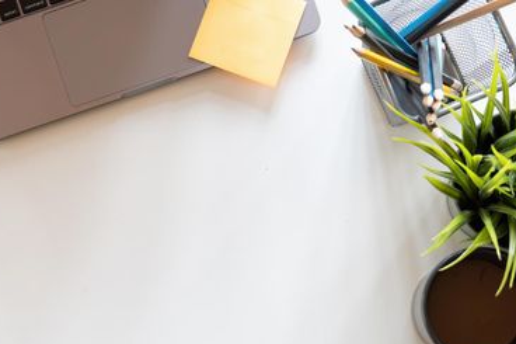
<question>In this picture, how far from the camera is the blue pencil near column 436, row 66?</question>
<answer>~80.7 centimeters</answer>
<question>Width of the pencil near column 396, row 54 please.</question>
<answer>~0.7 centimeters</answer>
